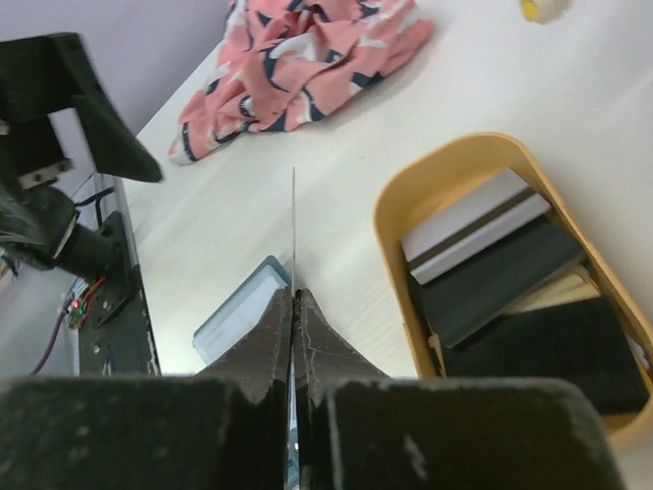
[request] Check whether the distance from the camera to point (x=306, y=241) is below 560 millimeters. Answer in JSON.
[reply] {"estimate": true}
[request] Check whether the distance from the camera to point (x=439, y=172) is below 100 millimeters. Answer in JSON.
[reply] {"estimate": false}
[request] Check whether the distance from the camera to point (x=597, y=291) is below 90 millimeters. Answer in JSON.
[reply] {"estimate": false}
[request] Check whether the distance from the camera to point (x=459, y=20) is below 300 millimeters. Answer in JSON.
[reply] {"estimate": false}
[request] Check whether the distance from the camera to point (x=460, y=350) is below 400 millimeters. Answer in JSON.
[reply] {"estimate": true}
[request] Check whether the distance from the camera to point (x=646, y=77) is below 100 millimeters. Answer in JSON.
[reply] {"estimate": false}
